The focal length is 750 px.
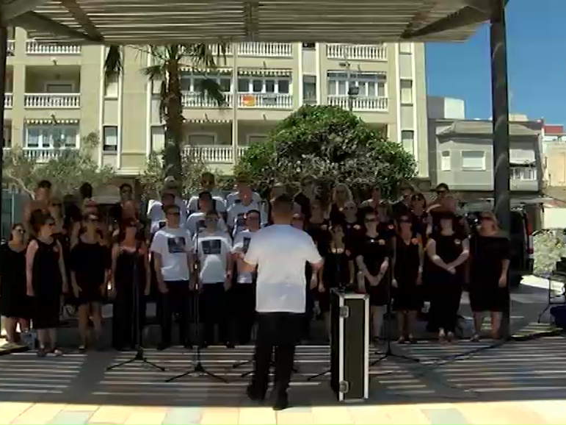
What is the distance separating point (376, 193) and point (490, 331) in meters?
2.29

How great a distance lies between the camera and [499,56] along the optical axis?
9874 mm

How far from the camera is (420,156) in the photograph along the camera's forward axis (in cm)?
4373

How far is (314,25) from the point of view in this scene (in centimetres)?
1123

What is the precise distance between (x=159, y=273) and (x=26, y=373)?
175 cm

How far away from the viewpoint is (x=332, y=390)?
6.64 metres

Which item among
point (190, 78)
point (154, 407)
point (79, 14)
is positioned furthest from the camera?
point (190, 78)

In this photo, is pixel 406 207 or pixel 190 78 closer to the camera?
pixel 406 207

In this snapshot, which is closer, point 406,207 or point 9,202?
point 406,207

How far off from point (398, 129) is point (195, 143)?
37.8ft

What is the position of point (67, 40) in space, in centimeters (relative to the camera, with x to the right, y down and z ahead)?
(-332, -265, 1143)

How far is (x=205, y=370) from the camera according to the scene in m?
7.53

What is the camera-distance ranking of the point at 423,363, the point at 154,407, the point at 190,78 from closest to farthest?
1. the point at 154,407
2. the point at 423,363
3. the point at 190,78

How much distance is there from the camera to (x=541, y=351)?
8.89 meters

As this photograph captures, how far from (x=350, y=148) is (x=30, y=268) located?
2168 centimetres

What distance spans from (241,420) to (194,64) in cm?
1406

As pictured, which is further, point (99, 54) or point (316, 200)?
point (99, 54)

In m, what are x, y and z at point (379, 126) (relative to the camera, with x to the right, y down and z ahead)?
(5.43, -4.83, 42.62)

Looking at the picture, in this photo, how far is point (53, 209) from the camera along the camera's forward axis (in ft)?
29.0

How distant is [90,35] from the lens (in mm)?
11459

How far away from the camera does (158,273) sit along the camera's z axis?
8.26 metres

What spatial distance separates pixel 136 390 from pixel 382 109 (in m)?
37.1

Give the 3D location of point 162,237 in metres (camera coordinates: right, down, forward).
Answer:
(-1.33, 0.27, 8.24)
